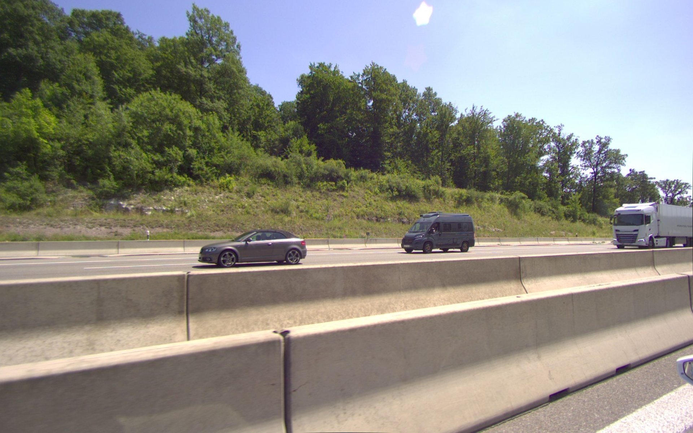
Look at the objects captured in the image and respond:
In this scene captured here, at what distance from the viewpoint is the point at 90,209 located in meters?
25.7

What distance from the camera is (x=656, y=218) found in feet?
108

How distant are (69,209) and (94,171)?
431 centimetres

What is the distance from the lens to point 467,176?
217 feet

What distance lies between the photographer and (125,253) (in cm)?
2019

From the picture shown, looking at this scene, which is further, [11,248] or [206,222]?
[206,222]

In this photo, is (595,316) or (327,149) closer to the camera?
(595,316)

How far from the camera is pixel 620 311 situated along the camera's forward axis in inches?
162

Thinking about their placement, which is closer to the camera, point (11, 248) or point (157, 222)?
point (11, 248)

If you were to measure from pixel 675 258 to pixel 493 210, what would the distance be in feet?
135

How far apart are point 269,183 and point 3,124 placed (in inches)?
789

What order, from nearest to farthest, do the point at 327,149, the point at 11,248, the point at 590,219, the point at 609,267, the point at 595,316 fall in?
1. the point at 595,316
2. the point at 609,267
3. the point at 11,248
4. the point at 327,149
5. the point at 590,219

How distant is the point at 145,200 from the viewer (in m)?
28.1

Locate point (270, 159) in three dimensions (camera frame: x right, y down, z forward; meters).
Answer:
(-8.60, -6.27, 38.73)

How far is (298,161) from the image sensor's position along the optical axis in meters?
41.0

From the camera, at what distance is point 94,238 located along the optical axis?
2011 centimetres

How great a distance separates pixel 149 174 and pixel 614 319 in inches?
1269

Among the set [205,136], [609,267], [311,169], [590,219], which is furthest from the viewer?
[590,219]

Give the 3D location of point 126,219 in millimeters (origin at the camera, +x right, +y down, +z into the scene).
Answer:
(-15944, 17, 25493)

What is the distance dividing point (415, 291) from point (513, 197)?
175ft

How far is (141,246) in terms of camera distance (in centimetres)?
2136

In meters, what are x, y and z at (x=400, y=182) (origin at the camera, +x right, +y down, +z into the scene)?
(6.50, -4.49, 44.78)

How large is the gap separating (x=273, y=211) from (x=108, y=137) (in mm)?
14464
